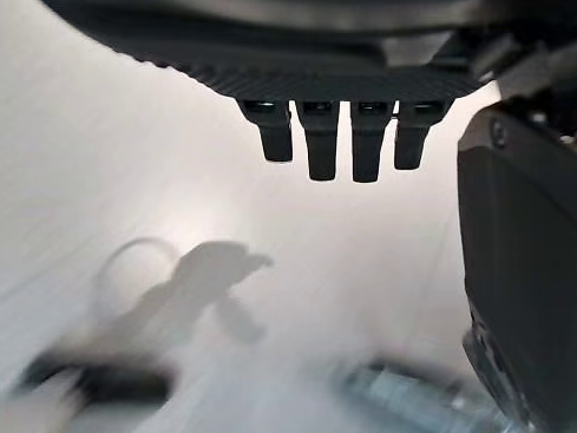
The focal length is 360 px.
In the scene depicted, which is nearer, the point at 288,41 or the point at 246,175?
the point at 288,41

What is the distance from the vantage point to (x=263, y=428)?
0.55 m

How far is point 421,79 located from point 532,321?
48 mm

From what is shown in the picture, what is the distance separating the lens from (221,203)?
0.58m

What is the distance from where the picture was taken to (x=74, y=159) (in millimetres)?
539

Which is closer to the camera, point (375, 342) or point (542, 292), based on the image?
point (542, 292)

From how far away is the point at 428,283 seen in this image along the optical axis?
66.4 centimetres

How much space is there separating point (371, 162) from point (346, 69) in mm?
115

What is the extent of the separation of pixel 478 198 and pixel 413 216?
645 millimetres

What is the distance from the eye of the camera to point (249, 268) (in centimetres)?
57.6

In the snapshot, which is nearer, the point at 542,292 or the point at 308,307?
the point at 542,292

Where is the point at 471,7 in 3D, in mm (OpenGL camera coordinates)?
(24, 27, -43)

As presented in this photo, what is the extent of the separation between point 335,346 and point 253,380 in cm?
14.2

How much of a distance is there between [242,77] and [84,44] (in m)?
0.60

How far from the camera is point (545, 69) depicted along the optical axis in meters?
0.05

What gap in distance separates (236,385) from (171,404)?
88 millimetres

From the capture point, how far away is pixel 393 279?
642 mm

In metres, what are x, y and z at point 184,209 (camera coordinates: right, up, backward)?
(-0.153, 0.011, -0.564)

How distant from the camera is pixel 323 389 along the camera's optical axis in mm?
582

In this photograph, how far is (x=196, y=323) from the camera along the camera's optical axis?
0.55m

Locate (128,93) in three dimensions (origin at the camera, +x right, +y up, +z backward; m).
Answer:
(-0.231, 0.180, -0.564)
